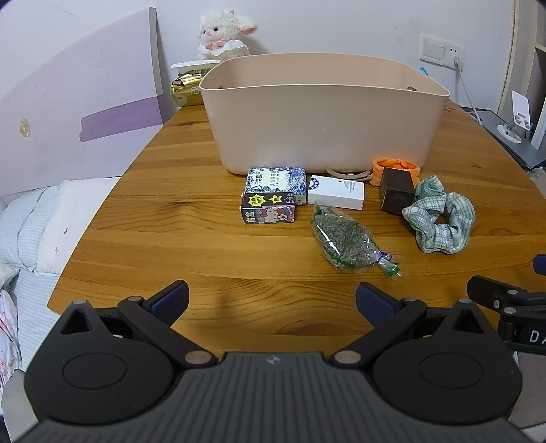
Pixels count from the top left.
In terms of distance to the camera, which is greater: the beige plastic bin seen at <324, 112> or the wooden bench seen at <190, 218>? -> The wooden bench
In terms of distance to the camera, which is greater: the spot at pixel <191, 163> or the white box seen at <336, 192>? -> The spot at pixel <191, 163>
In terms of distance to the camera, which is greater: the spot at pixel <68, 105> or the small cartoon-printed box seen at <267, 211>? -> The spot at pixel <68, 105>
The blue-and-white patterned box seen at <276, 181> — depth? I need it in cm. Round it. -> 27 cm
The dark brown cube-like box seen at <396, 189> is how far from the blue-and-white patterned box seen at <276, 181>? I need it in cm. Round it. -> 13 cm
